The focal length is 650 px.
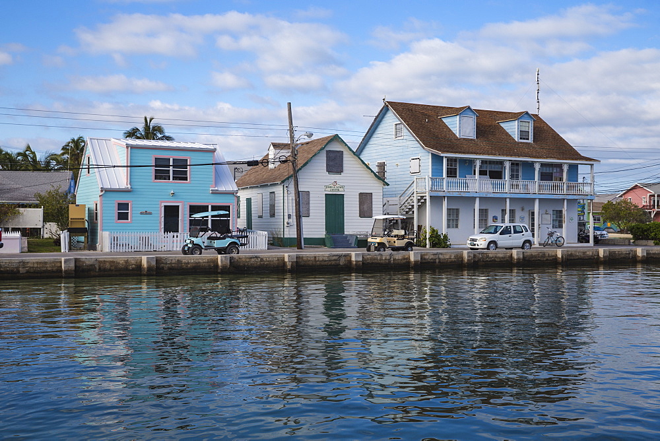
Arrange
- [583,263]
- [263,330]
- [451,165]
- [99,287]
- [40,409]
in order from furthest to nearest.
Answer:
[451,165], [583,263], [99,287], [263,330], [40,409]

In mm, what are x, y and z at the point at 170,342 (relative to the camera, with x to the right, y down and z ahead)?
(-3312, 2544, 13578)

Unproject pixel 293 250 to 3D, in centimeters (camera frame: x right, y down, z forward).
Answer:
(-204, 167, 3638)

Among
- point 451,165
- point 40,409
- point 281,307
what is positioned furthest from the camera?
point 451,165

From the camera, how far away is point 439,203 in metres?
44.4

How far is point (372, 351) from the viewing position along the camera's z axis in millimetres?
12688

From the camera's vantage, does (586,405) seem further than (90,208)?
No

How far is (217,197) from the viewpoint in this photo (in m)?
38.2

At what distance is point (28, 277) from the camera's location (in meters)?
26.2

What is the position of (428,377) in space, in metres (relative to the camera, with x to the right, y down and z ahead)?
(1.61, 2.57, 10.70)

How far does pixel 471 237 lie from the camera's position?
39625mm

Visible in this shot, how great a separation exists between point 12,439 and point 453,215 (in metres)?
39.3

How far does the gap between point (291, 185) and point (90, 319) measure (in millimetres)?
24844

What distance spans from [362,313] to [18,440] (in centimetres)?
1112

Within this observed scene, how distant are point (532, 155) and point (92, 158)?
98.0 ft

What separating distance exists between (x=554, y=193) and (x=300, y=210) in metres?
19.6

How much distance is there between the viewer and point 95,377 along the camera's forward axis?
10.7 m

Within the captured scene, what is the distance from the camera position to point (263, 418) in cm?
861

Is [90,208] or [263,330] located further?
[90,208]

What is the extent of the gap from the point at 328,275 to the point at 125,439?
21.5 metres

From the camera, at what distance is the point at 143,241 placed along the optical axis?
34594mm

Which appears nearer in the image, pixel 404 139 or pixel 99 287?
pixel 99 287

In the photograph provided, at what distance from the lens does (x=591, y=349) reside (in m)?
13.0
